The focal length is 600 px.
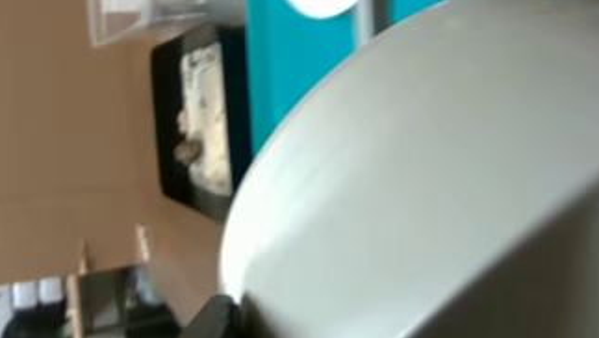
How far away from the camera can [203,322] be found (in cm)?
8.4

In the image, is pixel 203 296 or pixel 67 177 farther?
pixel 67 177

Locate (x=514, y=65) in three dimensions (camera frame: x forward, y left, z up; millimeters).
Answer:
(80, -29, 14)

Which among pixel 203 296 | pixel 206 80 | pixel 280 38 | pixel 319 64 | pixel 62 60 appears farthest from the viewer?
pixel 62 60

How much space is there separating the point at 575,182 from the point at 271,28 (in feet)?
1.524

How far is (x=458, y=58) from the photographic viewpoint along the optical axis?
0.086 metres

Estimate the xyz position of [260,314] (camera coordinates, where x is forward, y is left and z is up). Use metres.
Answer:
(0.089, 0.006, -0.021)

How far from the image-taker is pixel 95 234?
1.081 m

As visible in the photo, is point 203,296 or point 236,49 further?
point 203,296

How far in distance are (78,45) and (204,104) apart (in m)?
0.474

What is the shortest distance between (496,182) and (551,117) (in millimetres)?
11

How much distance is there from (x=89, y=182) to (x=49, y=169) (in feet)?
0.239

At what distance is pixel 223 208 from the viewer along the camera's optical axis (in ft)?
2.206

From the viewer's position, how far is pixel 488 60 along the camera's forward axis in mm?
83

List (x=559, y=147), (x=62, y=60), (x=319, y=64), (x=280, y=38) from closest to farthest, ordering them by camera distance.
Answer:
1. (x=559, y=147)
2. (x=319, y=64)
3. (x=280, y=38)
4. (x=62, y=60)

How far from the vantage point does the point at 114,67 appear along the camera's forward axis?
3.506 ft

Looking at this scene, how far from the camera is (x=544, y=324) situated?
15.3cm

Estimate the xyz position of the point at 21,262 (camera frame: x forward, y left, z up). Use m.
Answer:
(1.038, 0.478, -0.160)

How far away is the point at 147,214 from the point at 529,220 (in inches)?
40.81

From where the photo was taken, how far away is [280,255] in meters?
0.089

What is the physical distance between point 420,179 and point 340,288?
17mm

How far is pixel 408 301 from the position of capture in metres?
0.069

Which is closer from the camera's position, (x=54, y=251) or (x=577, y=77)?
(x=577, y=77)
